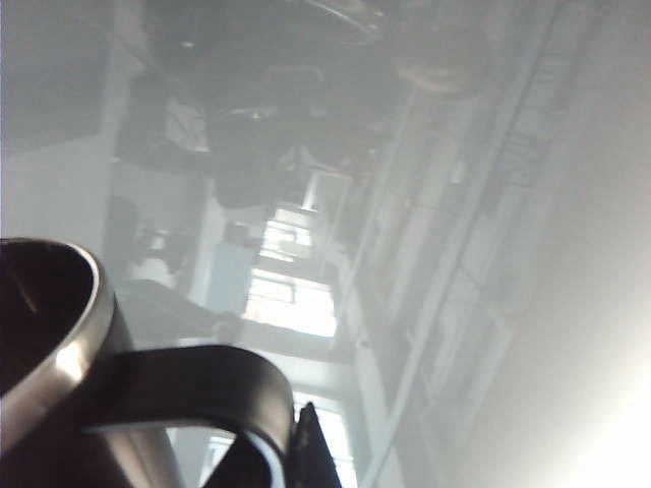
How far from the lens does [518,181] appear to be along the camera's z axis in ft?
1.20

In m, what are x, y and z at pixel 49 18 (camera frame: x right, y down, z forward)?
(-0.180, -0.143, 0.294)

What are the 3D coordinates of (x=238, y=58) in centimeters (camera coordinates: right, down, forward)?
(-6.2, -12.3, 31.0)

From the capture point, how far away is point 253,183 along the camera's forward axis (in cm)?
34.3

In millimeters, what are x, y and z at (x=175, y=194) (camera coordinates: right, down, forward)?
(-114, -35, 340)

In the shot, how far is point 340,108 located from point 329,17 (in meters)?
0.06

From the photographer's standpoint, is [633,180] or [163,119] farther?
[633,180]

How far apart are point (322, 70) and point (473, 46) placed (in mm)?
104

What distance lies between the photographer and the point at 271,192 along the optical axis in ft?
1.14

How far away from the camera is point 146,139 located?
32.4cm

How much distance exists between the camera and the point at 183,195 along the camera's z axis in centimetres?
34.0

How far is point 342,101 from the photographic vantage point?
329 mm

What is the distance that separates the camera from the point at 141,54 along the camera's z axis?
305 mm

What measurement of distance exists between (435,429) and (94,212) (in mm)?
378

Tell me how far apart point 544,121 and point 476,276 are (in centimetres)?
13.6

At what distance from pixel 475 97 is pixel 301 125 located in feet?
0.41

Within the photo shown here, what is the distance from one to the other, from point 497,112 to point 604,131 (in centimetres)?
8.7

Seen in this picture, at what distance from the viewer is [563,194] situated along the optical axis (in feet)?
1.23

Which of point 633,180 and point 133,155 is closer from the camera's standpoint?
point 133,155

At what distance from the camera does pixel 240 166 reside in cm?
33.6
